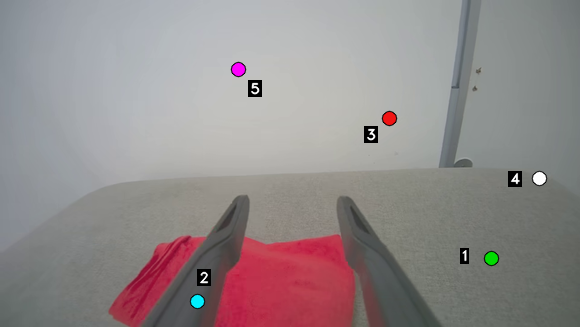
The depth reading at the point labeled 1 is 0.229m.
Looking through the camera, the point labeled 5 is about 0.520m away.
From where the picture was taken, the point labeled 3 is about 0.526m away.
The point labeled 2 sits 0.064m from the camera.
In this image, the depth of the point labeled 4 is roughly 0.347m.
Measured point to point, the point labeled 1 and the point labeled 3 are 0.362m apart.
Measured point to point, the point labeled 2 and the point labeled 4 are 0.518m apart.
